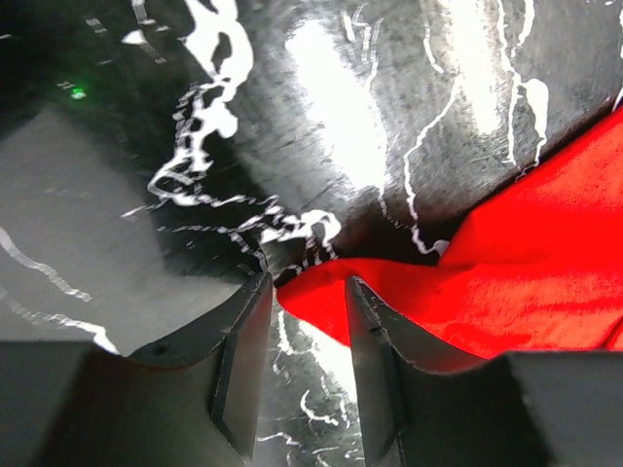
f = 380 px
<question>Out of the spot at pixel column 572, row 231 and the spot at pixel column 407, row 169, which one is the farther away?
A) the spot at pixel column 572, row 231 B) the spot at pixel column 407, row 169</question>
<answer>A</answer>
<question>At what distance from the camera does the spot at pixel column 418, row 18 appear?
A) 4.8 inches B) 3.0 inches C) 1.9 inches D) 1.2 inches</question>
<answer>A</answer>
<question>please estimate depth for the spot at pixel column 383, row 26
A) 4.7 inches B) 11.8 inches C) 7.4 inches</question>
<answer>A</answer>
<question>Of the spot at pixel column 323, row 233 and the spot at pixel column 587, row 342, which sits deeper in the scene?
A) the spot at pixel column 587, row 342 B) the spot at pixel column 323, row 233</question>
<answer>A</answer>
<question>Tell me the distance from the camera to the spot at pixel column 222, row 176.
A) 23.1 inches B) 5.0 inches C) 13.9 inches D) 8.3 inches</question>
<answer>B</answer>
